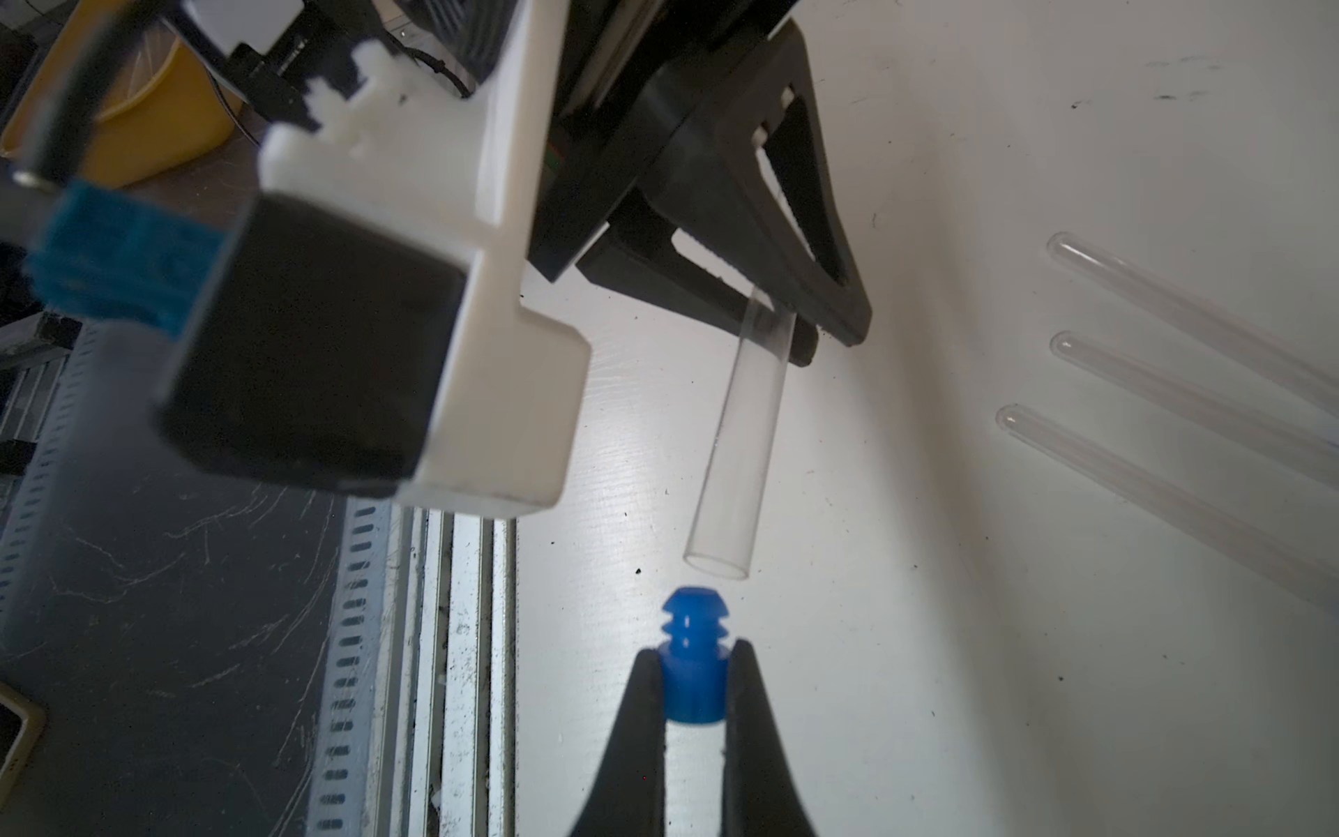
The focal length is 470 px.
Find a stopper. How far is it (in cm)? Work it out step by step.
Location: (692, 653)
Opposite edges: (660, 655), (727, 655)
Size in the image = 727 − 660 = 67 px
Actual size ≈ 1.3 cm
Distance = focal length × actual size / size in the image = 470 × 1.3 / 67 = 9.1 cm
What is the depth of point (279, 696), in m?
0.297
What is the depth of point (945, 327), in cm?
26.2
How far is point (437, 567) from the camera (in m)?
0.299
